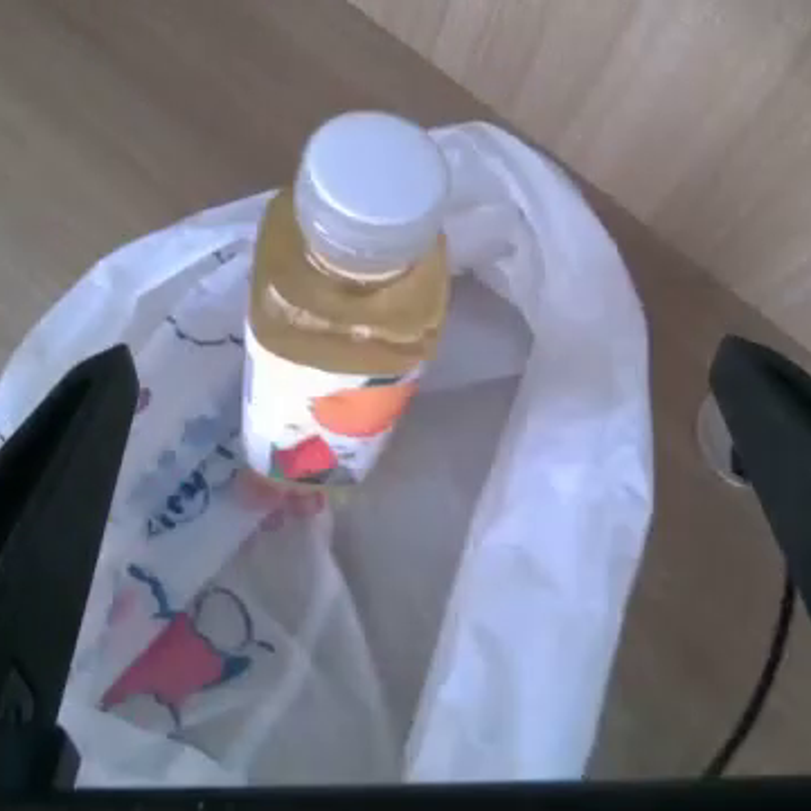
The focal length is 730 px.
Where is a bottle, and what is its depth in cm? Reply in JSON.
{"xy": [352, 271], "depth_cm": 19.3}
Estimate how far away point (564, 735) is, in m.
0.223
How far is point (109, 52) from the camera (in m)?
0.398
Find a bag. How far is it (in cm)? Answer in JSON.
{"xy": [357, 638], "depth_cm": 30.0}
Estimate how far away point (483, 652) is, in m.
0.233
